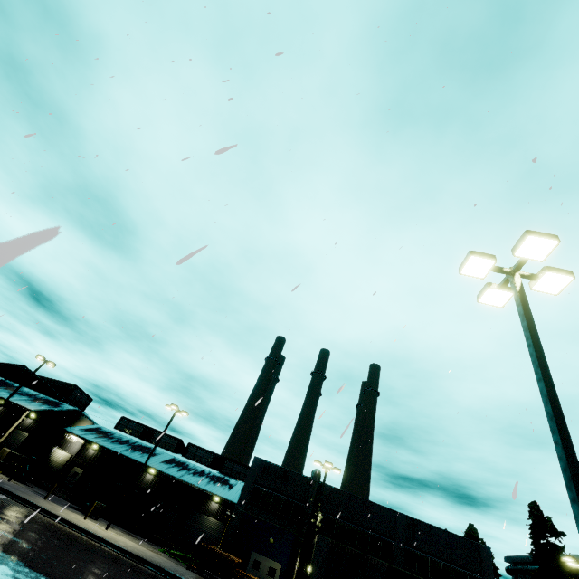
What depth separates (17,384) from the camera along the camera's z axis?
1570 inches

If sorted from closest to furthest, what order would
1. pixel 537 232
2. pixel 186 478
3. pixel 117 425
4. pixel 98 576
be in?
1. pixel 537 232
2. pixel 98 576
3. pixel 186 478
4. pixel 117 425

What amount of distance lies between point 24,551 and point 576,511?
1752 cm

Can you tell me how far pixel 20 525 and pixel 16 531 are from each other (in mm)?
1818

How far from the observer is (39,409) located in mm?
32719

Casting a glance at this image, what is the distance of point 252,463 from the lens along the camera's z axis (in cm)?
3272

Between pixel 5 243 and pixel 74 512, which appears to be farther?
pixel 74 512

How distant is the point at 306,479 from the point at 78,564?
79.2 feet

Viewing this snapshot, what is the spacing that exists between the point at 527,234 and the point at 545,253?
729 millimetres

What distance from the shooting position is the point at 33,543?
12.7 metres

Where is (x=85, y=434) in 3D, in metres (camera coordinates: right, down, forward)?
(-25.79, 18.35, 36.59)

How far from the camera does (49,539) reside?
1435 centimetres

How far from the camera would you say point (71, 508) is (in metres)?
26.9

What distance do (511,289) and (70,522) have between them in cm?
2822

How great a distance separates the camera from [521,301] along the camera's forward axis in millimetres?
6863

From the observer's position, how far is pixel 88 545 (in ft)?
55.3

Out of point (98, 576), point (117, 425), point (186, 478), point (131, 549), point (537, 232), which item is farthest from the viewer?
point (117, 425)

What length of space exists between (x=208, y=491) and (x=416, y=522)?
22155mm

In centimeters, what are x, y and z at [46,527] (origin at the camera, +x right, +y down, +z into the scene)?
(-1378, 1352, 1642)

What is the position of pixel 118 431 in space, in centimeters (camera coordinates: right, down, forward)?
(-2601, 2160, 4416)

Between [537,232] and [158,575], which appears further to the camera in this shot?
[158,575]

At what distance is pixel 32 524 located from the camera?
51.8ft

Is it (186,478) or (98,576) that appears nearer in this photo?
(98,576)
